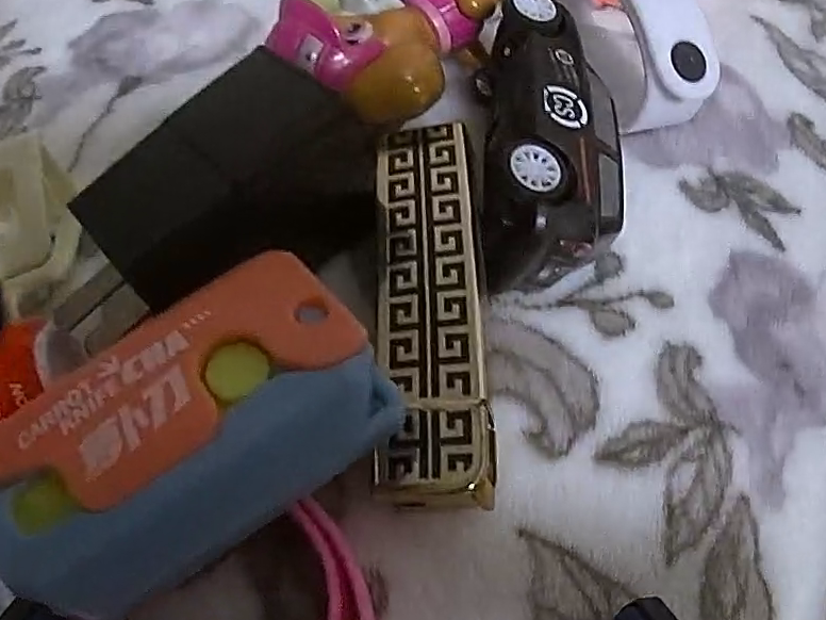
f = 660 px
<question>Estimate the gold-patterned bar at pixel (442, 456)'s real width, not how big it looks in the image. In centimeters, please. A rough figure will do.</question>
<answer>2 cm</answer>
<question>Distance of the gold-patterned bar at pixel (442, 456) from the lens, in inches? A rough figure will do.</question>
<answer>4 in</answer>
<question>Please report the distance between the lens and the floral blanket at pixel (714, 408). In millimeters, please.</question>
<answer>121 mm</answer>
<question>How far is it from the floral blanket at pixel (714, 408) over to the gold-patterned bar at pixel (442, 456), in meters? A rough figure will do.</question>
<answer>0.06 m</answer>
